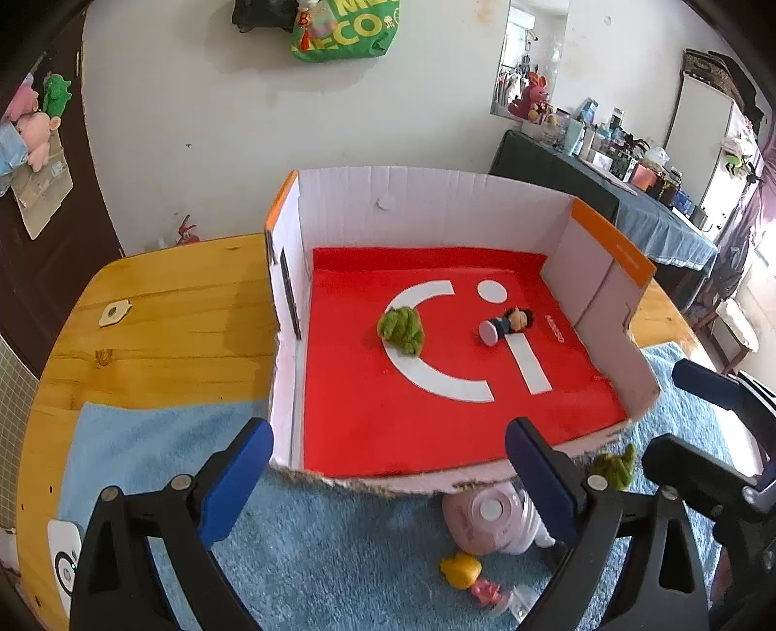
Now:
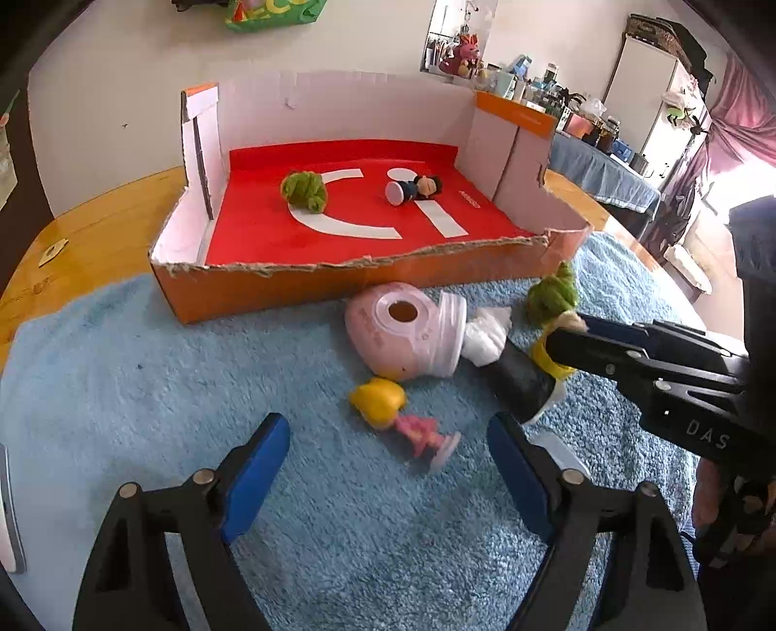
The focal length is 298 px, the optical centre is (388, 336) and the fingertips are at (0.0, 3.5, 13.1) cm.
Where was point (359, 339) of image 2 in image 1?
[453, 526]
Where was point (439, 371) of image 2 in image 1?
[510, 551]
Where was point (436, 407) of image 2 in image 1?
[499, 567]
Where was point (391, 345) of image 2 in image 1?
[479, 539]
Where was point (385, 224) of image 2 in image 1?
[478, 377]
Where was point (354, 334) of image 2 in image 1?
[449, 520]
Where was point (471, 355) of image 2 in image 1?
[537, 541]
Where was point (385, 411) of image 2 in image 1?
[465, 582]
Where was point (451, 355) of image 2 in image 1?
[523, 542]
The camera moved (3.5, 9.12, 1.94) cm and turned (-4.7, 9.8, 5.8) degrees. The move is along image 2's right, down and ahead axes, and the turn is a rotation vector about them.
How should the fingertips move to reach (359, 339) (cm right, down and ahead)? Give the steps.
Same point in image 1: (453, 526)
Lens distortion: too large to triangulate
Depth by eye ≈ 13.4 cm
Right of the camera = (x − centre x) × depth ÷ focal length = (359 − 388) × 13.4 ÷ 298 = -1.3 cm
Down from the camera = (y − centre y) × depth ÷ focal length = (339 − 336) × 13.4 ÷ 298 = 0.1 cm
Offset = (right, down, depth) − fingertips = (-1.3, 0.1, 13.4) − (0.0, 3.5, 13.1) = (-1.3, -3.4, 0.3) cm
If I closed now, would that point be between the fingertips? no
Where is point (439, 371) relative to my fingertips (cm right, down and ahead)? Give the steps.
Same point in image 1: (510, 551)
Lens distortion: too large to triangulate
Depth by eye ≈ 12.6 cm
Right of the camera = (x − centre x) × depth ÷ focal length = (439 − 388) × 12.6 ÷ 298 = 2.2 cm
Down from the camera = (y − centre y) × depth ÷ focal length = (371 − 336) × 12.6 ÷ 298 = 1.5 cm
Offset = (right, down, depth) − fingertips = (2.2, 1.5, 12.6) − (0.0, 3.5, 13.1) = (2.2, -2.0, -0.5) cm
If I closed now, would that point be between the fingertips? no
